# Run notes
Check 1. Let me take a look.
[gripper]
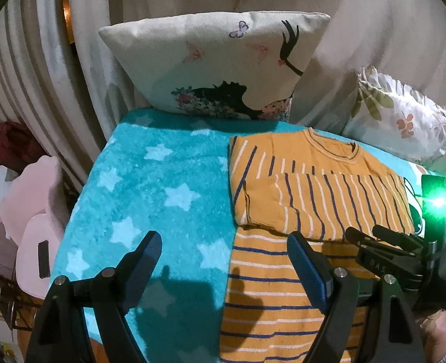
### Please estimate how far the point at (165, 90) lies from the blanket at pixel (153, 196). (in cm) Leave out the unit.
20.0

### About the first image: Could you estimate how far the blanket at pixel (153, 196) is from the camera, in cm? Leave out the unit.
29.6

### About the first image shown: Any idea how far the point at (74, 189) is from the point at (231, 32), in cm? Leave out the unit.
119.7

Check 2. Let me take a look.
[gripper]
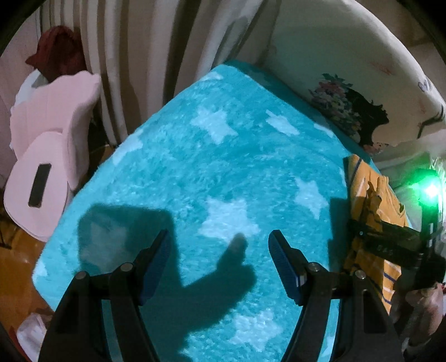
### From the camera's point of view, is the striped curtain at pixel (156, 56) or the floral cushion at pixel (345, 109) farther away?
striped curtain

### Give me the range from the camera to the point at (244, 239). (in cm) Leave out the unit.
14.9

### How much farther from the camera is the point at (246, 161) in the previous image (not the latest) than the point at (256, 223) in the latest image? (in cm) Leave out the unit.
14.9

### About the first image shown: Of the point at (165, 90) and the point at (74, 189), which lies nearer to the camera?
point at (165, 90)

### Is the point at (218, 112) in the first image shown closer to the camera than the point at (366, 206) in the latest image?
No.

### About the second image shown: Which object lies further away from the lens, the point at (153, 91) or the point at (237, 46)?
point at (153, 91)

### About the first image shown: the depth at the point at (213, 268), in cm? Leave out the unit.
23.9

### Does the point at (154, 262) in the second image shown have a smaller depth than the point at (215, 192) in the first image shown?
Yes.

